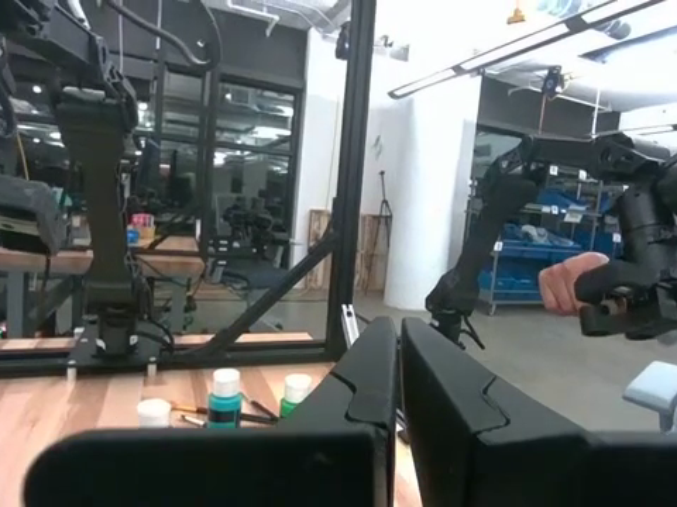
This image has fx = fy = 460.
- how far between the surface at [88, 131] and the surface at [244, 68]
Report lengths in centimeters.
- About 430.5 centimeters apart.
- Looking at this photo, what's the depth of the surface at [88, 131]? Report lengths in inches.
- About 21.8 inches from the camera.
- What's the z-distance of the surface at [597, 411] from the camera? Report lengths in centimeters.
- The surface at [597, 411] sits about 251.7 centimeters away.
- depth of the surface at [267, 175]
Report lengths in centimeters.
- The depth is 464.3 centimeters.
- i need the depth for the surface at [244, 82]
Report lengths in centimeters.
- 451.5 centimeters, roughly.
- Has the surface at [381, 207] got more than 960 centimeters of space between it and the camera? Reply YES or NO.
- NO
